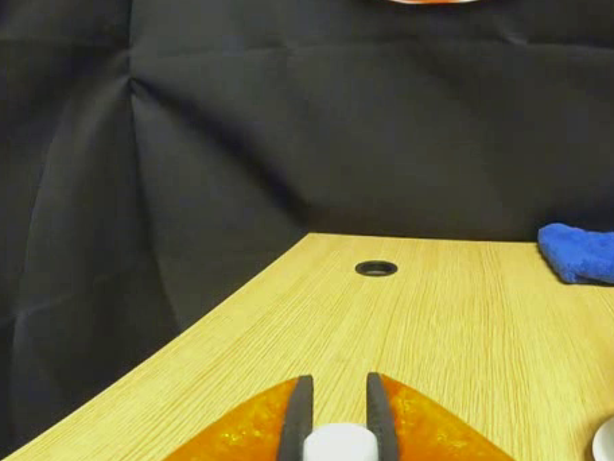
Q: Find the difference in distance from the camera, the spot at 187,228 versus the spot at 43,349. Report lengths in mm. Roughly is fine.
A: The camera's distance to the spot at 187,228 is greater than its distance to the spot at 43,349 by 231 mm.
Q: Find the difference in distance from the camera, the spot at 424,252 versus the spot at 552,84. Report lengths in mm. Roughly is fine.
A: The camera's distance to the spot at 424,252 is greater than its distance to the spot at 552,84 by 126 mm.
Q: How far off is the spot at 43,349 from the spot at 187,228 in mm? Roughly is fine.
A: Measured point to point, the spot at 187,228 and the spot at 43,349 are 334 mm apart.
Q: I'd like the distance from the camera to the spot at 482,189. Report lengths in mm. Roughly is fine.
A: The camera sees the spot at 482,189 at a depth of 601 mm.
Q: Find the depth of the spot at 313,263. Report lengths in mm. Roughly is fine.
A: In camera coordinates, the spot at 313,263 has a depth of 605 mm.
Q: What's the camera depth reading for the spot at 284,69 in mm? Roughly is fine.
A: The picture puts the spot at 284,69 at a depth of 615 mm.
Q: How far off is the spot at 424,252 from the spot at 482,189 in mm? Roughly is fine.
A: From the spot at 482,189 to the spot at 424,252 it is 139 mm.
